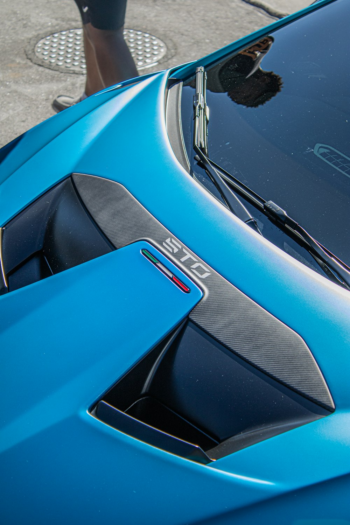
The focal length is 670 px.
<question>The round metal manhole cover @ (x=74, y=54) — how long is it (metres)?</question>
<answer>0.701 metres</answer>
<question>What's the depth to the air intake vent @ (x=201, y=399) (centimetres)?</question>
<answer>147.7 centimetres</answer>
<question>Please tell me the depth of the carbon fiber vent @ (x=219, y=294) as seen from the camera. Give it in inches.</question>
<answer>60.2 inches</answer>
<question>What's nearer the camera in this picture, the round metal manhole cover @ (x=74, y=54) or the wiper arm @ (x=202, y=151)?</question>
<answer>the wiper arm</answer>
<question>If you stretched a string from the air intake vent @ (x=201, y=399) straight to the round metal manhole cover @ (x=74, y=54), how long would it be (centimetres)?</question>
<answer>254.2 centimetres</answer>
